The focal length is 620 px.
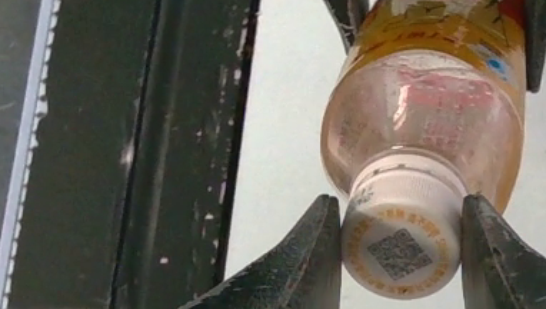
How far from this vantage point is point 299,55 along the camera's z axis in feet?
1.399

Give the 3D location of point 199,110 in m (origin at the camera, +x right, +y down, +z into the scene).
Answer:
(-0.046, -0.029, 0.424)

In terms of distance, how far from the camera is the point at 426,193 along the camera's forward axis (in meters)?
0.136

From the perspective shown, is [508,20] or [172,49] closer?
[508,20]

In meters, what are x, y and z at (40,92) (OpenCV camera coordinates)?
(-0.142, -0.040, 0.424)

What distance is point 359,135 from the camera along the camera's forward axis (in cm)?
16.4

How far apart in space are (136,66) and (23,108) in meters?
0.072

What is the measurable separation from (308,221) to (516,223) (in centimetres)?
33.9

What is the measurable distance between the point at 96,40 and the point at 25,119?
0.214 ft

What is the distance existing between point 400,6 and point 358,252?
0.100 m

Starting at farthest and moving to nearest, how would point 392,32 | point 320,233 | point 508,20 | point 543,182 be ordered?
point 543,182, point 508,20, point 392,32, point 320,233

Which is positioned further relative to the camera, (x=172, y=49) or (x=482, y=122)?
(x=172, y=49)

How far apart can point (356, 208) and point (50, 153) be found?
0.320 meters

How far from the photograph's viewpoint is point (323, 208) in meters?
0.132

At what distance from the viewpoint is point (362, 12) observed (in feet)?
0.762

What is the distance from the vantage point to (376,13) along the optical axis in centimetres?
21.4

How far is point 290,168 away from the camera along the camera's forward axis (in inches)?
16.66

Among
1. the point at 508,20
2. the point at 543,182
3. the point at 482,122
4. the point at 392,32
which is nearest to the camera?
the point at 482,122

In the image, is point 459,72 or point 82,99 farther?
point 82,99

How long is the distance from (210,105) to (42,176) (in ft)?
0.363

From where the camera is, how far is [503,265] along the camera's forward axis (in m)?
0.093

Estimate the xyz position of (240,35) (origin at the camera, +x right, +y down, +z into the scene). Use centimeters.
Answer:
(-2.0, -8.1, 42.7)

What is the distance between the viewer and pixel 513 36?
0.205 meters
